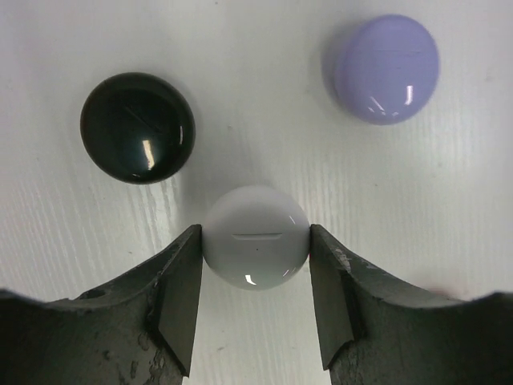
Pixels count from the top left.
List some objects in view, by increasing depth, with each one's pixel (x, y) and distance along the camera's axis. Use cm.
- black ball: [138, 128]; 13.3 cm
- purple ball: [388, 70]; 14.0 cm

